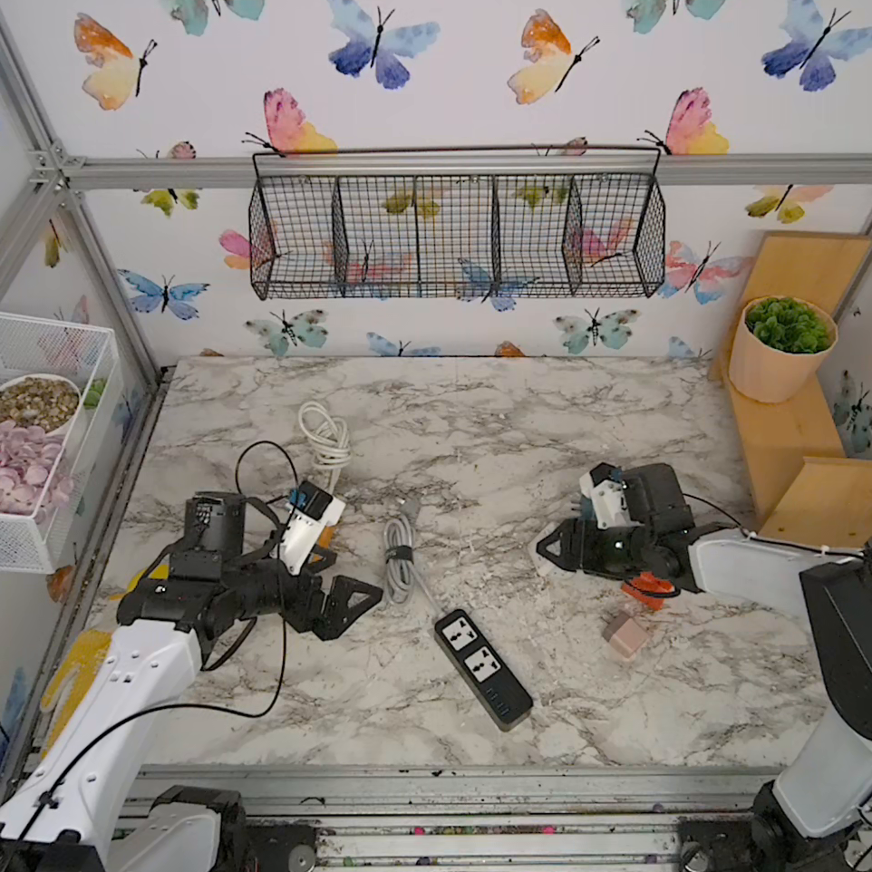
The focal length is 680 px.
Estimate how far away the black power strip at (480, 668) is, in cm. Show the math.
Edge pixels: (436, 616), (525, 721)
Physical size ≈ 16.8 cm
Size in the image = sqrt((525 - 436)^2 + (721 - 616)^2) = 138 px
Distance = focal length * physical size / size in the image = 680 * 16.8 / 138 = 82.8 cm
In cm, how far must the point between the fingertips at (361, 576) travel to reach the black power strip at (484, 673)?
20.9
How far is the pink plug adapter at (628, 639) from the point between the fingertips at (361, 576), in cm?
36.9
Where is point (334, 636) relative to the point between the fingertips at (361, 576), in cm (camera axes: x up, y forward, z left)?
-4.4, -9.3, 1.7
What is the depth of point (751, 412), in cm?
107.4
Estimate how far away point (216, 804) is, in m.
0.651
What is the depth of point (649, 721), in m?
0.851
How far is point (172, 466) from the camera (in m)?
1.105
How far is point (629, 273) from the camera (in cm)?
100.1
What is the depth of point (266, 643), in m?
0.917
